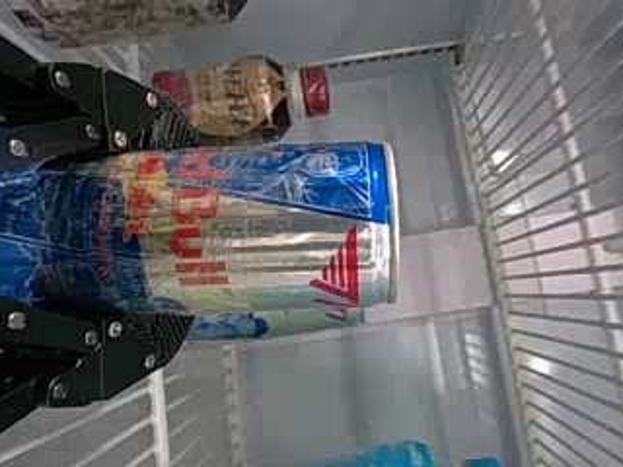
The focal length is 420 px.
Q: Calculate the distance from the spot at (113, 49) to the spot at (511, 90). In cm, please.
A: It's about 30.8 centimetres.
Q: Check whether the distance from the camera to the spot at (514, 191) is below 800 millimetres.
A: yes
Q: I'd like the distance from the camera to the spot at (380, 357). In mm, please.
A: About 435 millimetres from the camera.
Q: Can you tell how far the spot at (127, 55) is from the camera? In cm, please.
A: 29.0 centimetres from the camera.
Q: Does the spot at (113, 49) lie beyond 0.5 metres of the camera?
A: no
